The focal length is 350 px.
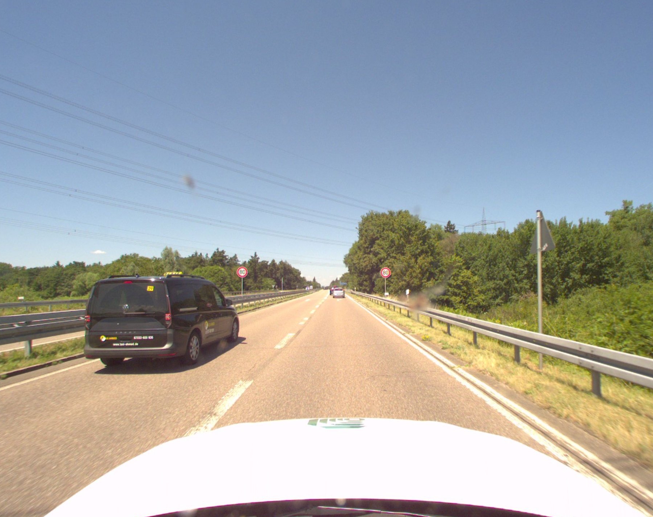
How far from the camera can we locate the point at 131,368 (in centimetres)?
493

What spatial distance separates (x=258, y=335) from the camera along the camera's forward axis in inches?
450

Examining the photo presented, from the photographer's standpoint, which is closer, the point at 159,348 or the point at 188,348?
the point at 159,348

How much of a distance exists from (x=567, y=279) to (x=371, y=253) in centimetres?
3081

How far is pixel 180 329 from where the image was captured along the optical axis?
6.44 m

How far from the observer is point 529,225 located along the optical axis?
2254 inches

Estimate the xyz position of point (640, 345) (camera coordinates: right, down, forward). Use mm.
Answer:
(5393, 1477, 5841)

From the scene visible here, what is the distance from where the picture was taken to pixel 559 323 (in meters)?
9.32

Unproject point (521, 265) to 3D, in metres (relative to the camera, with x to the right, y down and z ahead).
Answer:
(30.84, 1.12, 54.94)

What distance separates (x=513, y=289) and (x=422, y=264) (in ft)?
105

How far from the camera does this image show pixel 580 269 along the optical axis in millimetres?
51373

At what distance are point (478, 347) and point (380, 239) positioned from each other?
139 feet

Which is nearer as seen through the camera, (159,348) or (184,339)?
(159,348)

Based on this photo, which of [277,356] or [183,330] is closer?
[183,330]

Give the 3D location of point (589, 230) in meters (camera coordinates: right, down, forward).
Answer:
(38.55, -3.94, 51.33)

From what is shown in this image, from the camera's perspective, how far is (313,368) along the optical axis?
6459 millimetres

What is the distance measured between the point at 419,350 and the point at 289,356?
10.3ft

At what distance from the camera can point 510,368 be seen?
585 cm

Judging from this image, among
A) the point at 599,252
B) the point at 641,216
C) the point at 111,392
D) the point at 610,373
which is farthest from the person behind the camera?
the point at 641,216

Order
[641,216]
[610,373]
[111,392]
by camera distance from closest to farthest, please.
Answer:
[610,373]
[111,392]
[641,216]

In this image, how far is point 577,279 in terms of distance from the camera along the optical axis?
5180cm

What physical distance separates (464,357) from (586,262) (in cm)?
5654

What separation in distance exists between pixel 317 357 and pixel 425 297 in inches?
1413
